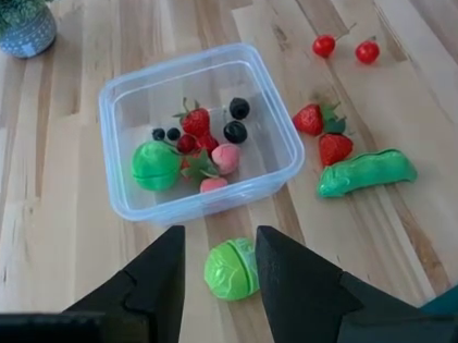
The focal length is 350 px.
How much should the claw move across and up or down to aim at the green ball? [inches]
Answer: 0.7 right, then 4.3 down
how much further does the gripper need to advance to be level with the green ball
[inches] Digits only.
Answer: 6.0
